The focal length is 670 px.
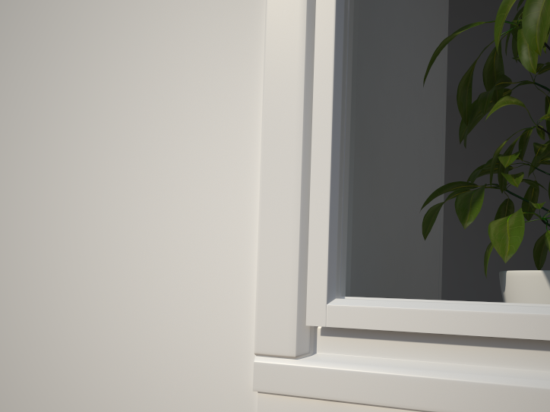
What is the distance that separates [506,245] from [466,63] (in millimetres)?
4662

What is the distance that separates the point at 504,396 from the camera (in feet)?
1.55

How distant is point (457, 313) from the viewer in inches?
19.5

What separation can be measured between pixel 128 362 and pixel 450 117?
535cm

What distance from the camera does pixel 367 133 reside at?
0.90m

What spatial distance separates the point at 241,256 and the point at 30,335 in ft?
0.90

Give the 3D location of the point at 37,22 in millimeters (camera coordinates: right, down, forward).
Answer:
(-258, -199, 762)

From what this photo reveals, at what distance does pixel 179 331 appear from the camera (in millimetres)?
624

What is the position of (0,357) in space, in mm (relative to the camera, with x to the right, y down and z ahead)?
(-301, 166, 736)

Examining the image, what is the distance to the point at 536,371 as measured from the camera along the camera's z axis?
0.47 m

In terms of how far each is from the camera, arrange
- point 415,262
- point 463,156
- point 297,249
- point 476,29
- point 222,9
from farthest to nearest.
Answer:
point 463,156 > point 476,29 > point 415,262 > point 222,9 > point 297,249

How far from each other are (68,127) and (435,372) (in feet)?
1.49

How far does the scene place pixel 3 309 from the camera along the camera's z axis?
2.43 ft

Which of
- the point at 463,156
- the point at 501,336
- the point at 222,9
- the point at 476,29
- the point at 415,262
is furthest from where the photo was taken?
the point at 463,156

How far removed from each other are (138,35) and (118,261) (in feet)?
0.74

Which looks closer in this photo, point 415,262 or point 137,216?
point 137,216

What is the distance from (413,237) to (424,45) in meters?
0.32

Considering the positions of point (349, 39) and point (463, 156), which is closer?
point (349, 39)

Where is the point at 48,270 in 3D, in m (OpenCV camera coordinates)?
(-0.24, 0.07, 0.71)

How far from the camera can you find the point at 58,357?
695 millimetres

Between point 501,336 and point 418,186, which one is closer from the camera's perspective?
point 501,336

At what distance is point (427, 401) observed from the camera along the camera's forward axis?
50cm

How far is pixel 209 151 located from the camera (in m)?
0.63
